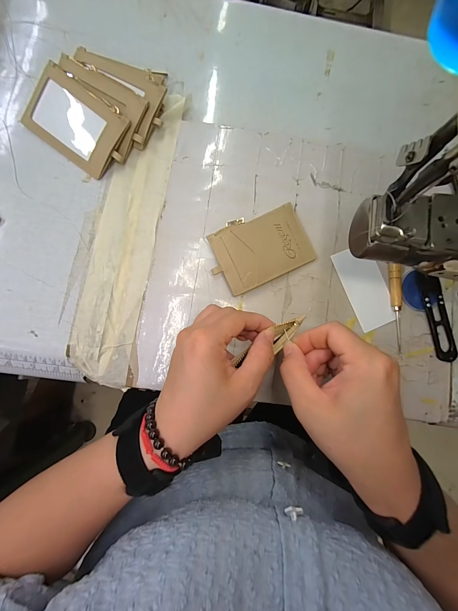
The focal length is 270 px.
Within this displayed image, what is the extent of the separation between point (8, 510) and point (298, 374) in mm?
269

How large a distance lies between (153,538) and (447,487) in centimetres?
138.9

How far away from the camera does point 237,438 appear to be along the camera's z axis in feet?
1.228

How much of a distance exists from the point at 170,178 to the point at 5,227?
192mm

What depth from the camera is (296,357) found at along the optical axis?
21.9 cm

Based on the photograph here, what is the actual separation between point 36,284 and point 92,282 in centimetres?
5.9

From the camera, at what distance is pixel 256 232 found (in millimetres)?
306

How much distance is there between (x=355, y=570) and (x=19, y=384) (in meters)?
0.721

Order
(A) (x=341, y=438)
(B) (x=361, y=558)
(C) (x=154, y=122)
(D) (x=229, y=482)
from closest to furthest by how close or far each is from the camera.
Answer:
(A) (x=341, y=438), (B) (x=361, y=558), (D) (x=229, y=482), (C) (x=154, y=122)

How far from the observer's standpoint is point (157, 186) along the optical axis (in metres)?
0.320

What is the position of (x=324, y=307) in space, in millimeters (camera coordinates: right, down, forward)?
(113, 3, 321)

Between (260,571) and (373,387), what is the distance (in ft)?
0.496

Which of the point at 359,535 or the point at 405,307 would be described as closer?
the point at 359,535

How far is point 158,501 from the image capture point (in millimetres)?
283

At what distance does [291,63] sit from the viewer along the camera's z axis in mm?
360

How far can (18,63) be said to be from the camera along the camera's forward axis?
332 mm

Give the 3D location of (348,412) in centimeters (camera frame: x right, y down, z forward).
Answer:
(7.9, 7.1, 18.0)

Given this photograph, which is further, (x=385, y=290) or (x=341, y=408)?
(x=385, y=290)

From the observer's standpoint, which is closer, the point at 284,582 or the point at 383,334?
the point at 284,582

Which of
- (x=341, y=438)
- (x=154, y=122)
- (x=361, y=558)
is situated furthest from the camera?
(x=154, y=122)

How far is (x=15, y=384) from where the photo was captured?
0.617m

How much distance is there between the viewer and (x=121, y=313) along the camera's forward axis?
0.994ft

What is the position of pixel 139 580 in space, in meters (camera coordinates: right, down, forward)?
(-0.059, 0.182, 0.179)
